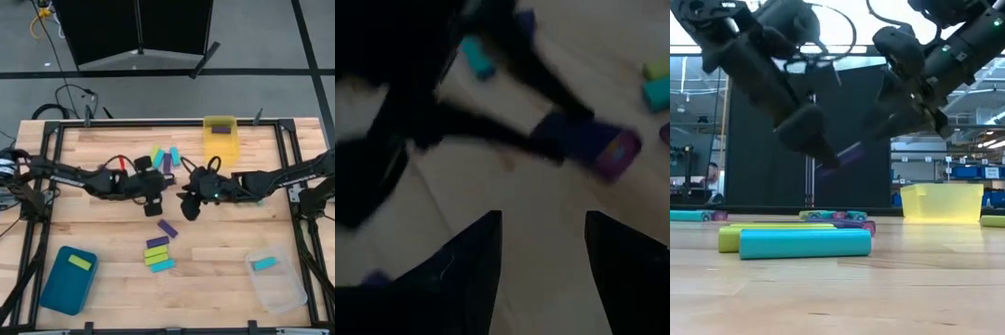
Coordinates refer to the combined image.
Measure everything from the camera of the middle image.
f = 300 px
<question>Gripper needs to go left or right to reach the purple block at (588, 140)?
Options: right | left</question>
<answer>right</answer>
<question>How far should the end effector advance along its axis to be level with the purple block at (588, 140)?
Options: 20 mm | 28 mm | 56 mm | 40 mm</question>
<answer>40 mm</answer>
